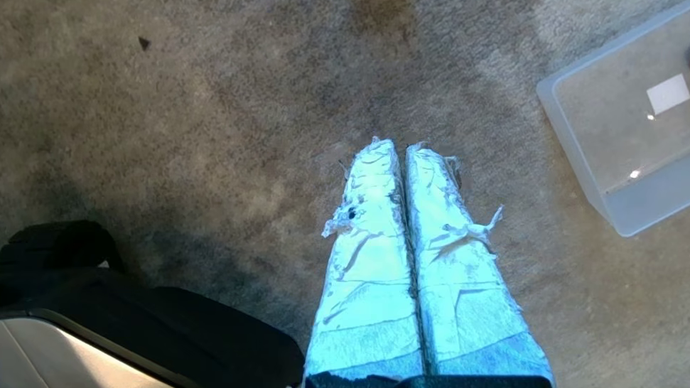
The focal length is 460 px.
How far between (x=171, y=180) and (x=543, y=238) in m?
0.438

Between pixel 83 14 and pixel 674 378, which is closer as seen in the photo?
pixel 83 14

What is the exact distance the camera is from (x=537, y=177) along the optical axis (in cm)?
51.2

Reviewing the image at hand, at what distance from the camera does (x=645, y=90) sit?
0.482 metres

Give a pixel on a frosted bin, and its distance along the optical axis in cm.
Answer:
[623,168], 50.5 cm

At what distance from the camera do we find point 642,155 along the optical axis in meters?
0.500

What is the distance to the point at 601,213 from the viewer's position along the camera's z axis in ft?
1.578

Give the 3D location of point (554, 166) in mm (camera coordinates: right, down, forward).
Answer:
(238, -31, 508)

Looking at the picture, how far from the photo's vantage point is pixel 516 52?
0.478m

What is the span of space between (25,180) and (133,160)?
0.133m

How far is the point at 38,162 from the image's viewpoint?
1.755 ft

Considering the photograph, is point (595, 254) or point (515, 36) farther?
point (595, 254)

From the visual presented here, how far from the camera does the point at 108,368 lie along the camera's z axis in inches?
12.80

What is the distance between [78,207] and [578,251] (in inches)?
23.31

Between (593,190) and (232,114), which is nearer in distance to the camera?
(593,190)

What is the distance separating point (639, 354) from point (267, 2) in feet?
2.008

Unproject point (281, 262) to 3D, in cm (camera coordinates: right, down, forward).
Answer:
(-7.5, 8.2, 55.2)

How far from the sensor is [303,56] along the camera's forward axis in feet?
1.610
